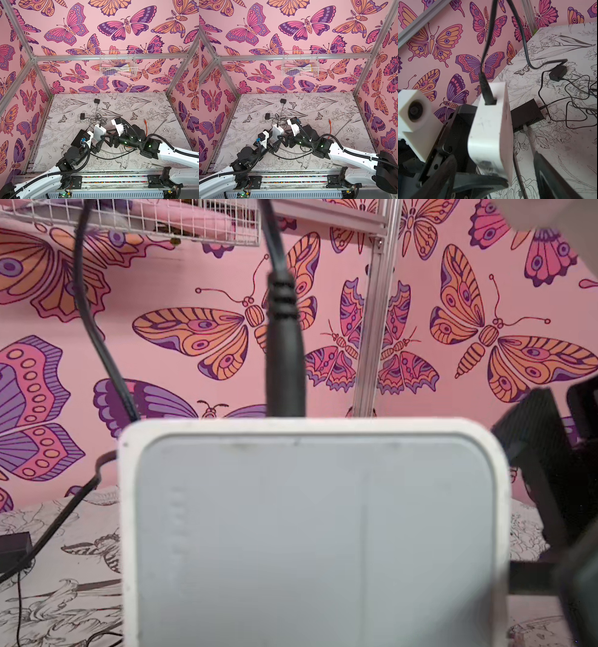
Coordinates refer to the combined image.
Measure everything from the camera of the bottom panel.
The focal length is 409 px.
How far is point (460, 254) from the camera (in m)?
0.74
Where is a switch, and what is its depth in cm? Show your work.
Position in the image: (313, 590)
Opposite edges: (124, 631), (505, 631)
Size in pixels = 505 - 124 = 381 px
True size: about 7.1 cm
Distance = focal length * true size / size in pixels = 409 * 7.1 / 381 = 7.6 cm
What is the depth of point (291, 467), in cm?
7.4
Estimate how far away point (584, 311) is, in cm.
62.0
